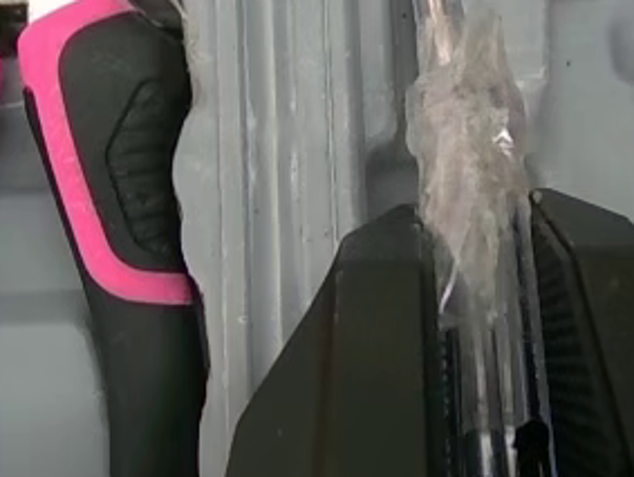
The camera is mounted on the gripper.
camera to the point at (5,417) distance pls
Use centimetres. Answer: 12.9 centimetres from the camera.
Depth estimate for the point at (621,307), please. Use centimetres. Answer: Estimated at 7.1 centimetres.
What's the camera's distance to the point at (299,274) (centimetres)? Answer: Close to 12.0 centimetres.
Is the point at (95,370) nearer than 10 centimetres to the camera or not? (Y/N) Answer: N
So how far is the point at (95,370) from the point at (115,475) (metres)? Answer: Around 0.016 metres.
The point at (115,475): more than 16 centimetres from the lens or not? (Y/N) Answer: N
